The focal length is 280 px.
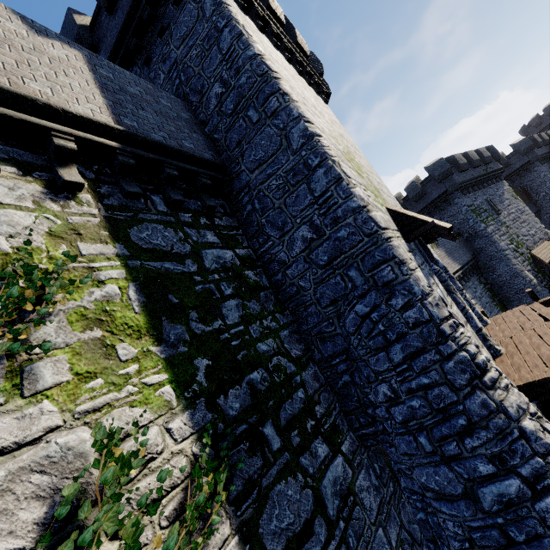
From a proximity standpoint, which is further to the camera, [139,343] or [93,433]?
[139,343]

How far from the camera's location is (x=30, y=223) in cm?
374

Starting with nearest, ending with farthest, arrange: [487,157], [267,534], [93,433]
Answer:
1. [93,433]
2. [267,534]
3. [487,157]

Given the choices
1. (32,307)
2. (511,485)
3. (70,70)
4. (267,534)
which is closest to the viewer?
(32,307)

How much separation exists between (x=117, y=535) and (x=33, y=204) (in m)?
4.21

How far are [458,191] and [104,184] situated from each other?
2946 cm

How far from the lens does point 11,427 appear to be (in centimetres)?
263

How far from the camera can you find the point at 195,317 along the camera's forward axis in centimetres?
487

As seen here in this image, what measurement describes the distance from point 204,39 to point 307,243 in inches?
264

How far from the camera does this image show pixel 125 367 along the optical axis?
363 cm

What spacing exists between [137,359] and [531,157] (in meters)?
48.6

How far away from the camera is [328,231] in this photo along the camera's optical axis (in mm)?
6316

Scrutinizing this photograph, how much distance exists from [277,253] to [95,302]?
169 inches

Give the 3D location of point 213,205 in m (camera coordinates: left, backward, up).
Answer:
(1.53, -6.86, 1.73)

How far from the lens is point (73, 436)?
2.90 meters

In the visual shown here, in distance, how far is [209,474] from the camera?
3.54 metres

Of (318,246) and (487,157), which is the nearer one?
(318,246)

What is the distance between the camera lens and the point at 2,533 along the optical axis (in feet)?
7.47

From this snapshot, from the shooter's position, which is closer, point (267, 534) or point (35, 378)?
point (35, 378)

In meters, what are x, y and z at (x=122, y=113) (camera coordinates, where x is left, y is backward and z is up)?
(3.17, -5.71, 3.36)

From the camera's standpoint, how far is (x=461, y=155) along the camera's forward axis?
26.5m

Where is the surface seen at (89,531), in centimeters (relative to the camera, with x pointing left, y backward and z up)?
(154, -228, -213)

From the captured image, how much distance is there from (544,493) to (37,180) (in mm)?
9114
